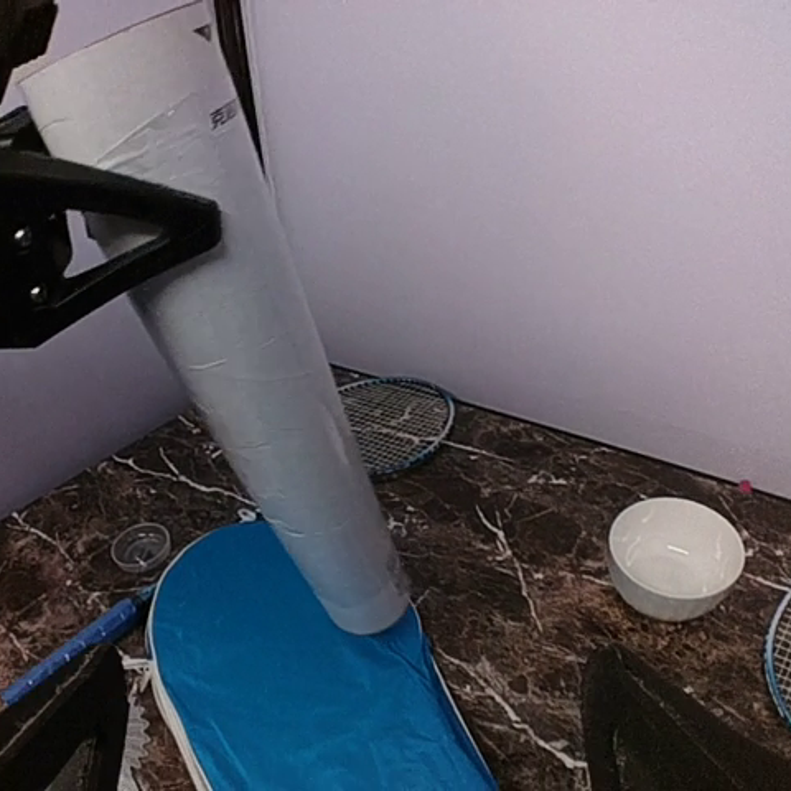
1. Please determine whether the tube is within 2.5 inches of the gripper's fingertips in straight-line distance.
nope
2. Is the cover near (285, 701) over to the left of my hand?
yep
3. Gripper should back off from the cover near (285, 701). Down or up in the image?
up
4. When the tube is moved over to the cover near (285, 701), does it end up farther from the camera or closer to it?
farther
